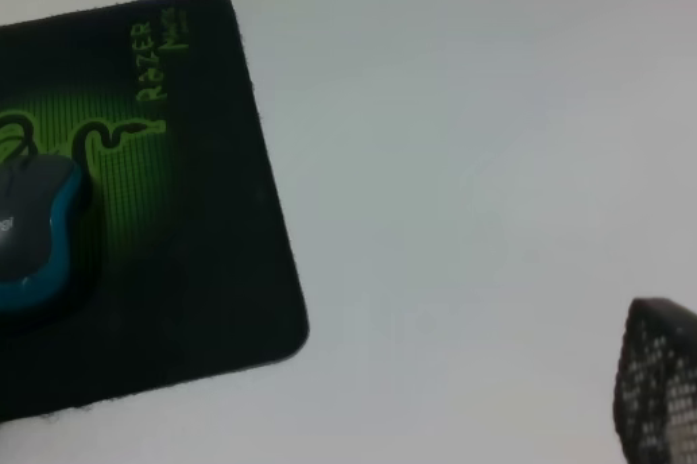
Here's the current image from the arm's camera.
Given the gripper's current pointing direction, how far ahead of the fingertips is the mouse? 25.1 centimeters
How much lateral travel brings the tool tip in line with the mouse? left 12.6 centimeters
